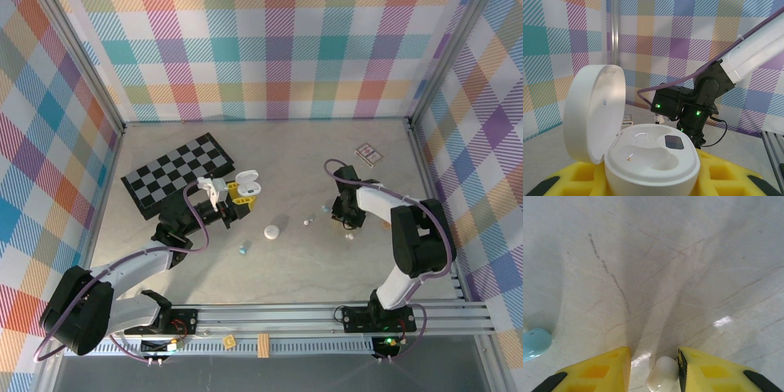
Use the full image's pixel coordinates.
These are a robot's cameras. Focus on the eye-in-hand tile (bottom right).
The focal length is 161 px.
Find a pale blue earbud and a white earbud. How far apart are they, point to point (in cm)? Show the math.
Pale blue earbud: pixel (535, 343), depth ~ 8.3 cm
White earbud: pixel (662, 377), depth ~ 8.5 cm
Gap in the image plane ~ 6.9 cm
Depth gap = 8.5 - 8.3 = 0.2 cm
Straight-line distance = sqrt(gap in the image plane**2 + depth gap**2) = sqrt(6.9**2 + 0.2**2) = 6.9 cm
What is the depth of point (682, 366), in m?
0.082
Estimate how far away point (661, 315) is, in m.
0.088
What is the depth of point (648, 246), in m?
0.080
